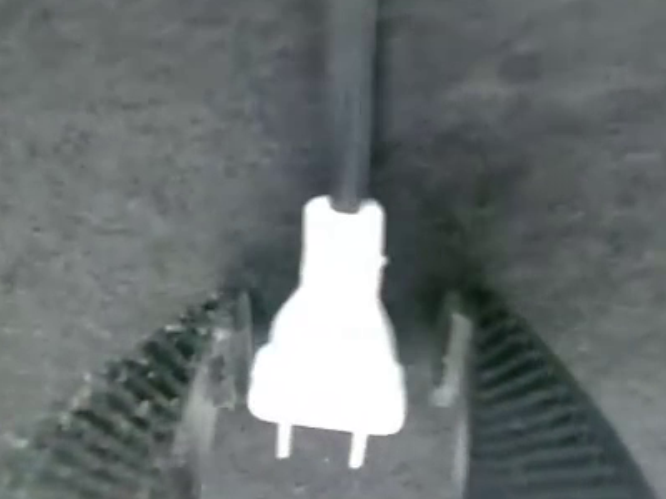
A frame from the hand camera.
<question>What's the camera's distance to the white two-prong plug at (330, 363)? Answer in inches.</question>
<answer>4 in.</answer>
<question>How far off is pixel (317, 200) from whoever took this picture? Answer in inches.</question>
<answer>4 in.</answer>
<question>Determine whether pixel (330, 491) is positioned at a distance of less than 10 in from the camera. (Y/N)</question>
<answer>Y.</answer>
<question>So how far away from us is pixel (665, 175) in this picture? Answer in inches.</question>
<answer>4 in.</answer>
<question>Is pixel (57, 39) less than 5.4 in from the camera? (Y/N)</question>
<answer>Y.</answer>
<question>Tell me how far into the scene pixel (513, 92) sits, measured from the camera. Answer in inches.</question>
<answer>3 in.</answer>
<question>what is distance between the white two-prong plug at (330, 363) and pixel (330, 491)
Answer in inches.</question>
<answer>2 in.</answer>
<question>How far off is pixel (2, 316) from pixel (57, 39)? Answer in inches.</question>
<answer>2 in.</answer>
